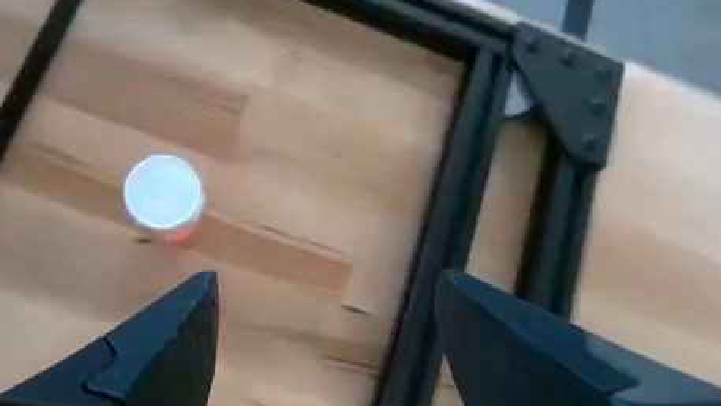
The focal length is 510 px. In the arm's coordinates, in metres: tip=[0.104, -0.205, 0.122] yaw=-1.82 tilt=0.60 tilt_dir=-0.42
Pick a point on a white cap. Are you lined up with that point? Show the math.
White cap: pixel (163, 193)
Spot straight below the gripper: (277, 310)
Gap right in the image ≈ -0.047 m
Gap up in the image ≈ 0.038 m
Image right, in the arm's axes = (cos(yaw), sin(yaw)) = (cos(-1.82), sin(-1.82)) = (-0.247, -0.969)
Image up, in the arm's axes = (-sin(yaw), cos(yaw)) = (0.969, -0.247)
Move = gap right · image right + gap up · image up = -0.047 · (-0.247, -0.969) + 0.038 · (0.969, -0.247) = (0.048, 0.036) m
Goal = tip + move = (0.104, -0.205) + (0.048, 0.036) = (0.152, -0.169) m
Distance to move = √(0.048² + 0.036²) = 0.060 m
Lined up (within 0.02 m)? 0.060 ≥ 0.02, so no
